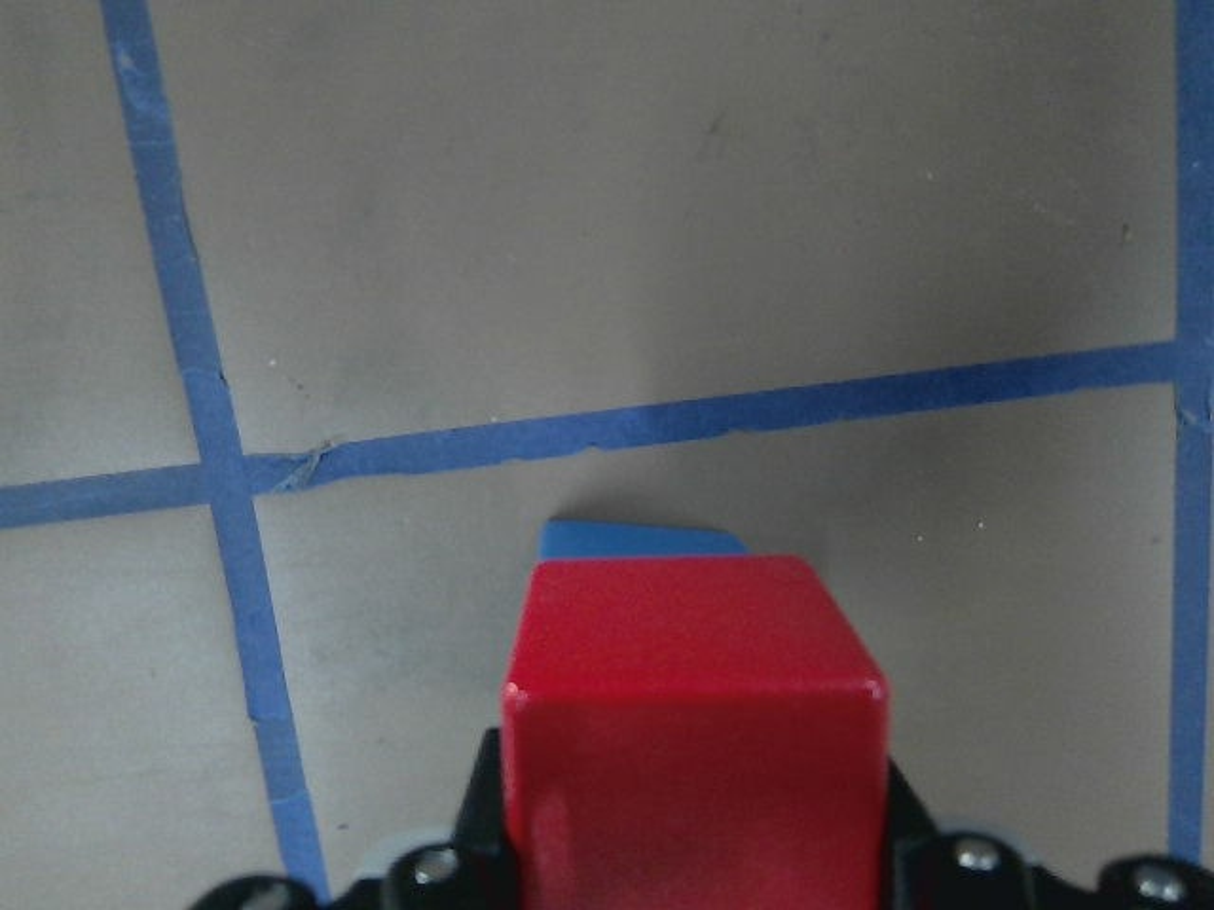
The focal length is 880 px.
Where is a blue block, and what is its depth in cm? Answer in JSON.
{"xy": [638, 539], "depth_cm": 21.0}
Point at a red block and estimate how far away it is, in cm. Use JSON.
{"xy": [691, 730], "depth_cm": 11.8}
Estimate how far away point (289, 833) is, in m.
0.228
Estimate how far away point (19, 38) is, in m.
0.188
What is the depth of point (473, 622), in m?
0.220
